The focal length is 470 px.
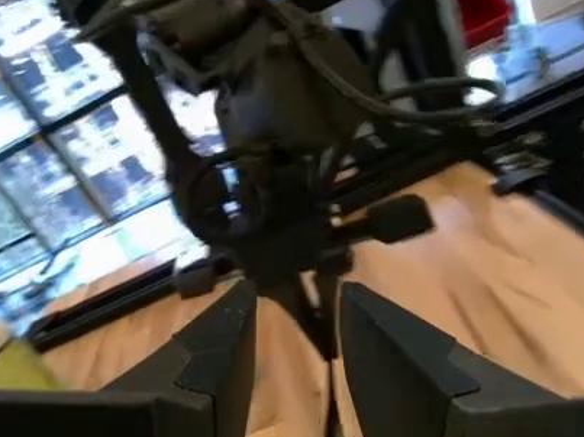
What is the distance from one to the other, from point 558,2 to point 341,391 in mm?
3531

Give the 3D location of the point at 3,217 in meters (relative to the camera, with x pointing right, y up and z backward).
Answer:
(-2.076, 0.006, -3.203)

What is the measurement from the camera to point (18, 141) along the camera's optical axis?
10.051 feet

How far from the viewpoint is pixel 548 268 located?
450mm

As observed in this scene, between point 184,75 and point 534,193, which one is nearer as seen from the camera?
point 184,75

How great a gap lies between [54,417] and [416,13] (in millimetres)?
645

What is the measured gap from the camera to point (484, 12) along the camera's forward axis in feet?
8.351

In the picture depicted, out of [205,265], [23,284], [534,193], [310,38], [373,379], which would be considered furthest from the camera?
[23,284]

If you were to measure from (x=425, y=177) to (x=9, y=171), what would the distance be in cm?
325.9

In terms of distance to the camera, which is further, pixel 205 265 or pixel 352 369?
pixel 205 265

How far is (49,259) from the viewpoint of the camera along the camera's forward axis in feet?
11.158

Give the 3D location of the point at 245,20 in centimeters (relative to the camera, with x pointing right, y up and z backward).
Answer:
(-3.2, 13.2, -31.2)

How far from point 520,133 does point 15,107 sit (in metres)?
3.238

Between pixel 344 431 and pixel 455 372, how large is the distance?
1.168ft

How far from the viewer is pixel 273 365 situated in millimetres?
487

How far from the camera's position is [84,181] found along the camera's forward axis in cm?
328.1

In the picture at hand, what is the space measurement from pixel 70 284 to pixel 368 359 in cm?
323.0

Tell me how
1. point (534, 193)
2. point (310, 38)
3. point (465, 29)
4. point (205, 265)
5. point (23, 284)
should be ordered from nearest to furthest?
1. point (310, 38)
2. point (534, 193)
3. point (205, 265)
4. point (465, 29)
5. point (23, 284)

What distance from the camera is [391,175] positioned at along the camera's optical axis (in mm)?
694

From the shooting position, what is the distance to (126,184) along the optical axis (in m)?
3.355

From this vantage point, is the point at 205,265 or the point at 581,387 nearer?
the point at 581,387

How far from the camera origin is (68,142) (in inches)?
124.42

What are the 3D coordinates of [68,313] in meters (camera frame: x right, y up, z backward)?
(-0.375, -0.160, -0.755)
